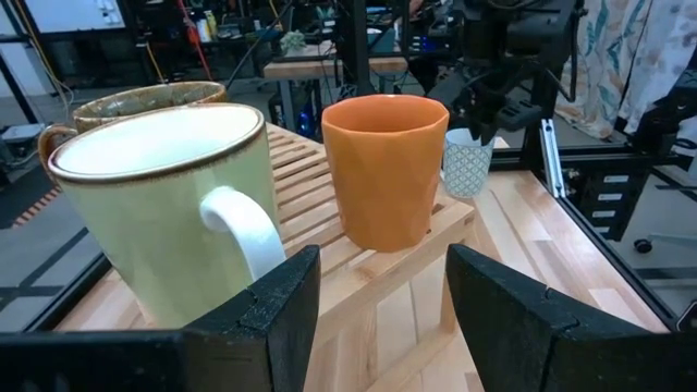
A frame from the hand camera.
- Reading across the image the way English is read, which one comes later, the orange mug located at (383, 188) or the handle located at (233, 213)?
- The orange mug
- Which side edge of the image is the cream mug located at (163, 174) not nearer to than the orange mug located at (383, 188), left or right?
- Right
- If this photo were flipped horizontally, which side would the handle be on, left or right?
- Right
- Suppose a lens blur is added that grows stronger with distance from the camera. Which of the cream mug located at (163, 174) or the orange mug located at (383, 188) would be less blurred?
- The cream mug
